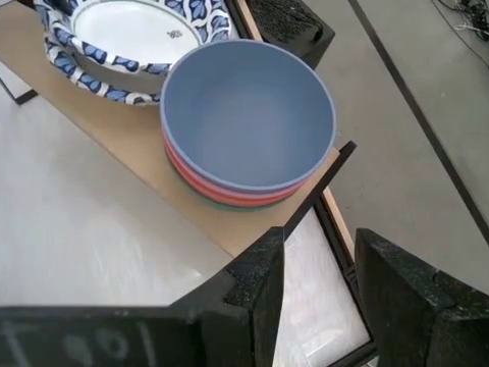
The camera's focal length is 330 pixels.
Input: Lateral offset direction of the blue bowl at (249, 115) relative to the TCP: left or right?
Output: From what I can see, left.
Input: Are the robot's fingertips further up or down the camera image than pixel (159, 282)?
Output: In the camera image, the robot's fingertips appear further up.
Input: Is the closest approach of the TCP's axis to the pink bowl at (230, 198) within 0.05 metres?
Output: Nope.
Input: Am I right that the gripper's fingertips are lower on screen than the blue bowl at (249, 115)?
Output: Yep.
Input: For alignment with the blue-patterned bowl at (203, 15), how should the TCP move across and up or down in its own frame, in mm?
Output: Move the gripper 115 millimetres left and 107 millimetres up.
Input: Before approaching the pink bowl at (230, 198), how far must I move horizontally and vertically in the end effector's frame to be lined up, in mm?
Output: To line the gripper up with the pink bowl at (230, 198) in its own frame, it should move 62 millimetres left and 50 millimetres down.
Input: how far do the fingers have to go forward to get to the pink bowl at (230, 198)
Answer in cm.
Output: Close to 15.6 centimetres.
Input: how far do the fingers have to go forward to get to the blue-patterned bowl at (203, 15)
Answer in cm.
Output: 32.9 centimetres.
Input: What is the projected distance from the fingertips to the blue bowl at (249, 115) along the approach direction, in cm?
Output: Estimated 23.9 centimetres.
